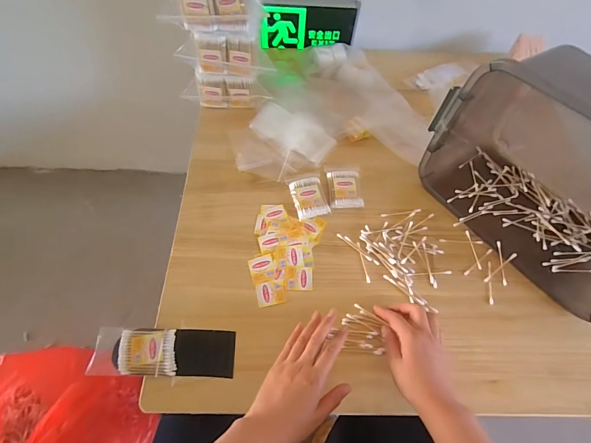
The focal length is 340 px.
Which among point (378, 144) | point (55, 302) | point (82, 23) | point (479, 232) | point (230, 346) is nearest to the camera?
point (230, 346)

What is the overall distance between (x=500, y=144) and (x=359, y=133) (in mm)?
286

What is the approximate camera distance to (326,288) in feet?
1.762

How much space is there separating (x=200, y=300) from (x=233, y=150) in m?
0.286

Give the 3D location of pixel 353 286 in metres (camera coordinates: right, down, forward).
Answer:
(0.093, 0.104, 0.537)

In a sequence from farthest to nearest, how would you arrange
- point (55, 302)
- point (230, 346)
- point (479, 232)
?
point (55, 302), point (479, 232), point (230, 346)

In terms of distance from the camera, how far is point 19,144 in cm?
136.3

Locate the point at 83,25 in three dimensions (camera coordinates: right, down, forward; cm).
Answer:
(-81.9, -75.5, 131.3)

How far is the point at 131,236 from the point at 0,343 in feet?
1.557

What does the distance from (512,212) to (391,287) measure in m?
0.276

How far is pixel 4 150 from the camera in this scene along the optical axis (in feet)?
4.420

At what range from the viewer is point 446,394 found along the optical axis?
0.388 metres

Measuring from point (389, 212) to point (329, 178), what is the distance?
0.125m

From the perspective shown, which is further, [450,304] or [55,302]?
[55,302]

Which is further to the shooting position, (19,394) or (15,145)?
(15,145)

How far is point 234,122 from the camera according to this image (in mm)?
681

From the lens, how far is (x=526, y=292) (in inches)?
21.02

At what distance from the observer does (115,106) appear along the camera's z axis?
58.12 inches

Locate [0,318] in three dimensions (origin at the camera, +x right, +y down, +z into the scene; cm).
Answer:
(-81.6, 27.0, 94.2)

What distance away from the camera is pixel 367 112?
0.703 meters

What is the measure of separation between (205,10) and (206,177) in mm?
284

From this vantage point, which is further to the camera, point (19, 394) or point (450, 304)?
point (19, 394)

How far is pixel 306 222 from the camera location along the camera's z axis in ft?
1.927
